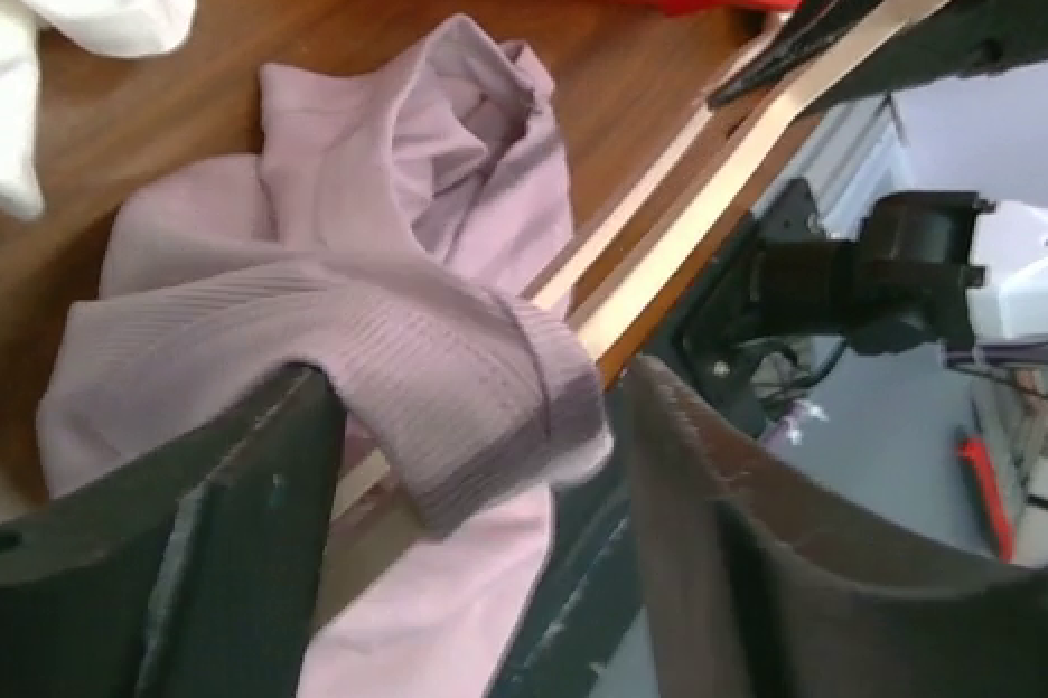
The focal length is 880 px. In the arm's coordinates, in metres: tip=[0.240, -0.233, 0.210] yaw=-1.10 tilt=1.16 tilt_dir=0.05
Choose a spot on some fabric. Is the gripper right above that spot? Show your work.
Fabric: pixel (363, 175)
Spot straight below the gripper: (481, 365)
Offset right in the image ≈ 0.064 m (as if seen from straight overhead; perspective puts the point's pixel left of the landing spot)
Offset up in the image ≈ 0.062 m
Image right, in the arm's axes = (cos(yaw), sin(yaw)) = (cos(-1.10), sin(-1.10)) = (0.454, -0.891)
Image up, in the arm's axes = (-sin(yaw), cos(yaw)) = (0.891, 0.454)
Move = offset right × image right + offset up × image up = 0.064 × (0.454, -0.891) + 0.062 × (0.891, 0.454) = (0.084, -0.029) m
New position = tip + move = (0.240, -0.233) + (0.084, -0.029) = (0.324, -0.262) m
Distance to move = √(0.084² + (-0.029)²) = 0.089 m
Lined up (within 0.02 m)? 0.089 ≥ 0.02, so no
